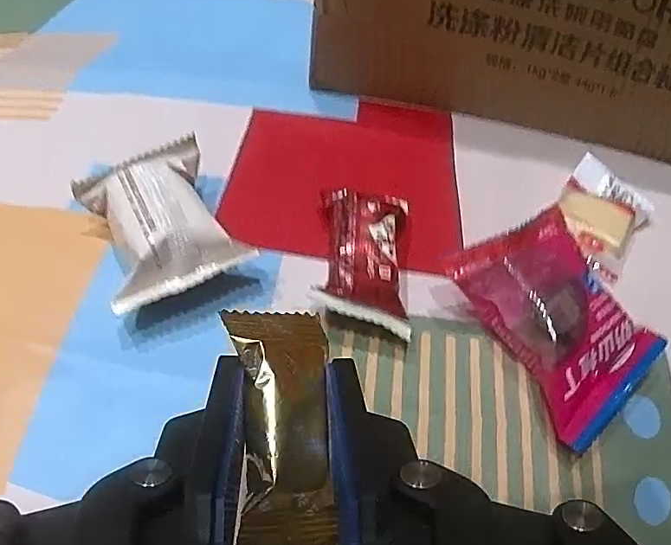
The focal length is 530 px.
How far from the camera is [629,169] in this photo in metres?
0.247

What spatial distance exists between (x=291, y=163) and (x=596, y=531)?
187mm

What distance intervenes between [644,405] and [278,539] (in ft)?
0.445

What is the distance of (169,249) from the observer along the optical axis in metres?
0.157

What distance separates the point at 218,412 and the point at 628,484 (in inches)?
5.31

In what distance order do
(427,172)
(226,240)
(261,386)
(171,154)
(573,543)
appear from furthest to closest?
(427,172)
(171,154)
(226,240)
(261,386)
(573,543)

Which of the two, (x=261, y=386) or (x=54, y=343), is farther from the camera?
(x=54, y=343)

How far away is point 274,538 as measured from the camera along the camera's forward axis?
103 mm

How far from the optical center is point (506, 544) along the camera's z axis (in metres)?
0.068

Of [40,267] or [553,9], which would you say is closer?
[40,267]

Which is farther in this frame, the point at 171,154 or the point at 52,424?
the point at 171,154

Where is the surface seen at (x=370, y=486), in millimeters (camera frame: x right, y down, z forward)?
(6, 33, 77)

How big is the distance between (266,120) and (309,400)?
16.4 cm

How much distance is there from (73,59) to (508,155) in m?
0.247

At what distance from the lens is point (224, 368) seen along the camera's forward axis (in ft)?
0.352

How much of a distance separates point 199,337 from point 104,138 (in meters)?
0.117

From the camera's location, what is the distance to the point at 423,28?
0.220 metres

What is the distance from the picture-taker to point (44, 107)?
233 mm

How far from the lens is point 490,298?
16.4 cm

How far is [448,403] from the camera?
159 mm

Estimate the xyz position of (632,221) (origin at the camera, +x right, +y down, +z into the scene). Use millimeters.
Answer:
(133, -20, 211)

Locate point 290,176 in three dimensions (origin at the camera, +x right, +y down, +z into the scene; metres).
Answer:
(-0.018, -0.039, 0.216)

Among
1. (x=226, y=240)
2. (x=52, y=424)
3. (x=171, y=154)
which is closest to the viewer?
(x=52, y=424)
